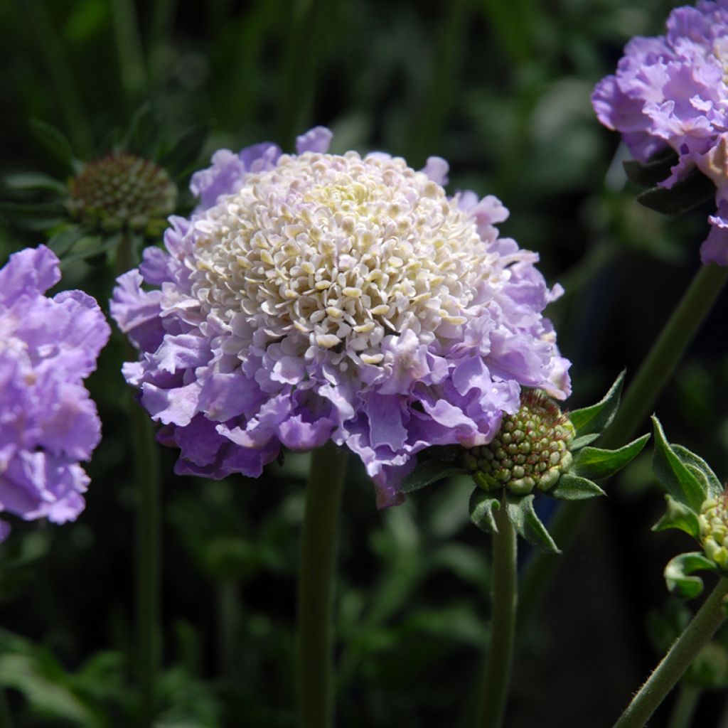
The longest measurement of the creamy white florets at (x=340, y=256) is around three centimetres.
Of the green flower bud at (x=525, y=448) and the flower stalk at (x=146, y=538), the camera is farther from the flower stalk.
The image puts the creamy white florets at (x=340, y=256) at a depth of eighteen centimetres.
